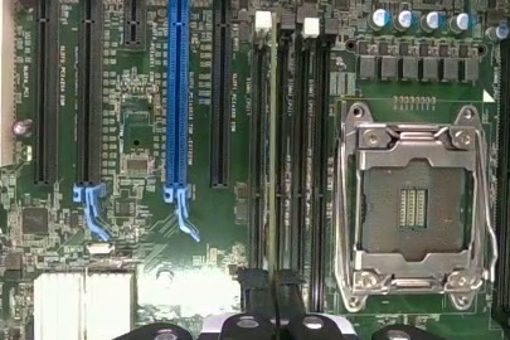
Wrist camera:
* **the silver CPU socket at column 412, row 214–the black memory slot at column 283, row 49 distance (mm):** 102
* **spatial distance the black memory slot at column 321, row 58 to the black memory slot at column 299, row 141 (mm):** 41
